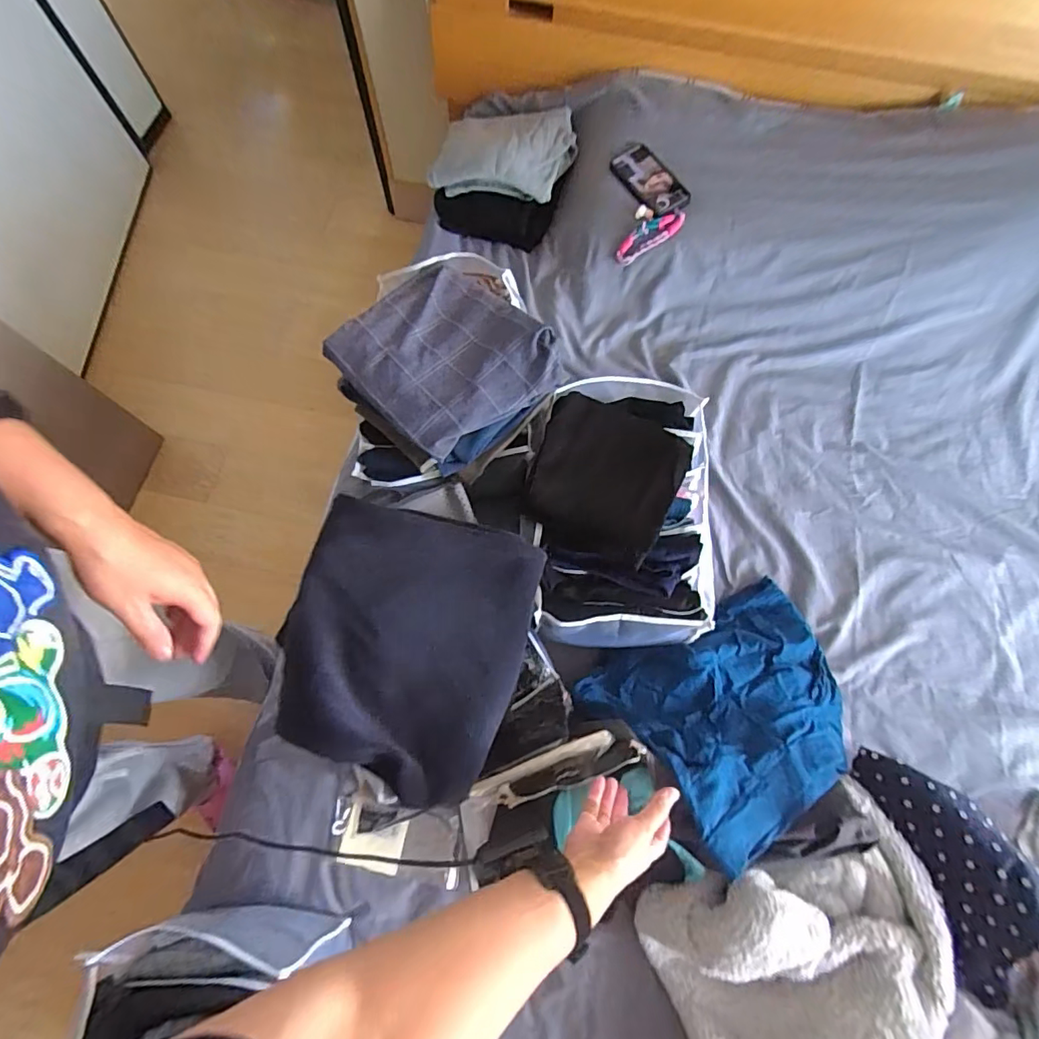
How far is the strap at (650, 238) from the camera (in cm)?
97.3
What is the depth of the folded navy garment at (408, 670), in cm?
53.4
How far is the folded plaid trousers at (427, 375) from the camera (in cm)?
73.1
